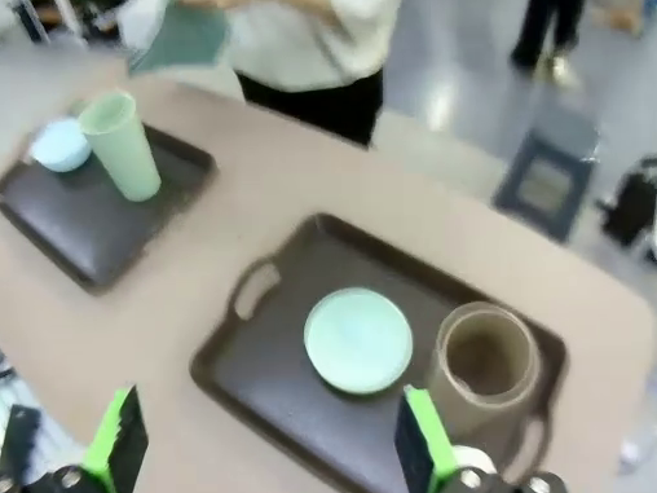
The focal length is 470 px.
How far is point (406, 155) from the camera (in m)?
1.706
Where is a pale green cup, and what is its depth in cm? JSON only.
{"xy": [110, 123], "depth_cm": 64.2}
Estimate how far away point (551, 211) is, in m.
1.458
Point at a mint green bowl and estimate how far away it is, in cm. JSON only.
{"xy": [357, 333], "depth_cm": 50.5}
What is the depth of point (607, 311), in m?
0.507
